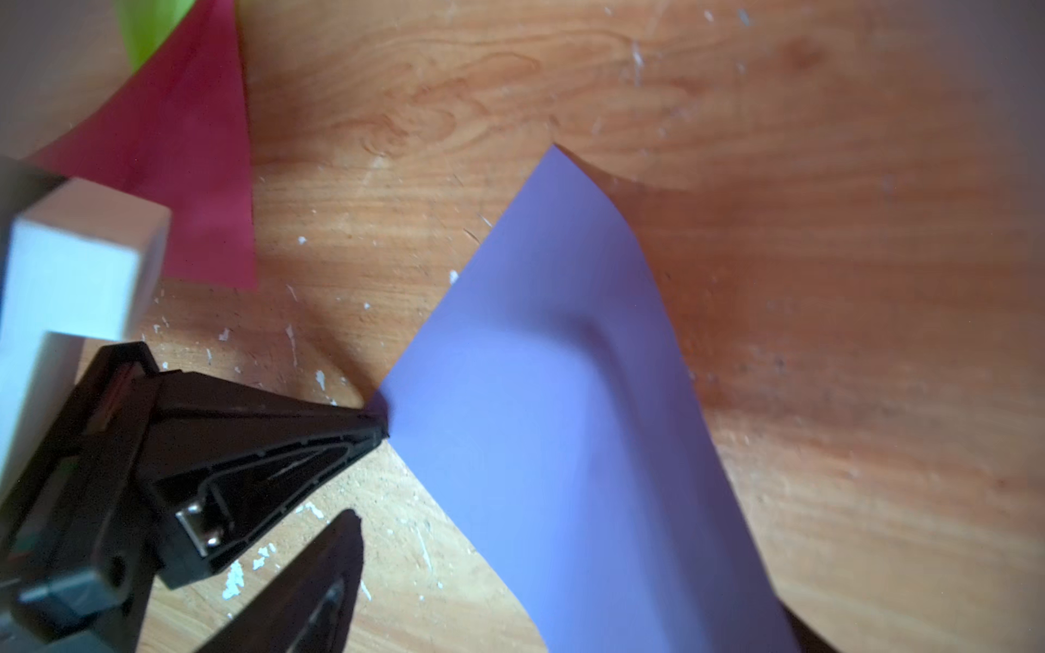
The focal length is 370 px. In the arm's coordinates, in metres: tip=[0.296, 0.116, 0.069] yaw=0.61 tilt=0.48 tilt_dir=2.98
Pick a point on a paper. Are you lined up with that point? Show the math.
Paper: pixel (546, 423)
Spot straight below the gripper: (563, 436)
Gap right in the image ≈ -0.007 m
Gap up in the image ≈ 0.005 m
Image right, in the arm's axes = (cos(yaw), sin(yaw)) = (cos(0.61), sin(0.61)) = (0.820, 0.573)
Image up, in the arm's axes = (-sin(yaw), cos(yaw)) = (-0.573, 0.820)
Move = gap right · image right + gap up · image up = -0.007 · (0.820, 0.573) + 0.005 · (-0.573, 0.820) = (-0.009, 0.000) m
Target = tip + move = (0.296, 0.116) + (-0.009, 0.000) = (0.287, 0.116) m
Length of the move = √((-0.009)² + 0.000²) = 0.009 m
Lined up (within 0.02 m)? 0.009 < 0.02, so yes
